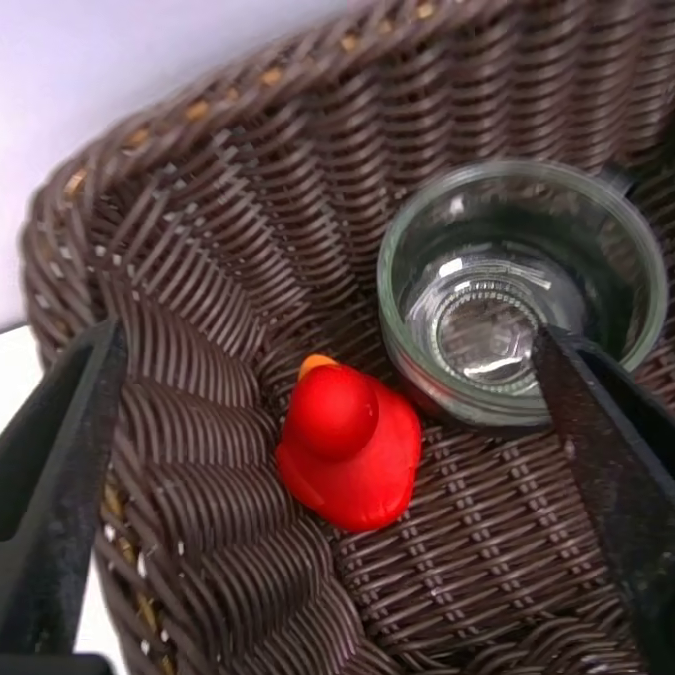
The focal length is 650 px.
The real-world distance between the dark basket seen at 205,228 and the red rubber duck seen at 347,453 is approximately 7.8 cm.
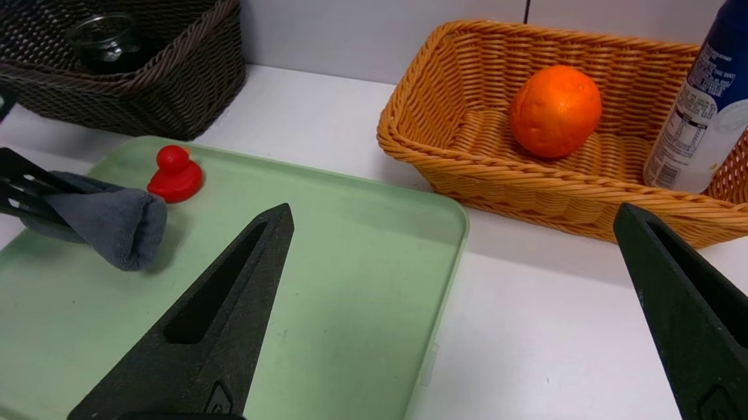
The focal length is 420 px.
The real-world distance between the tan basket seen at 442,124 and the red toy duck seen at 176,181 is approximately 25.3 cm.
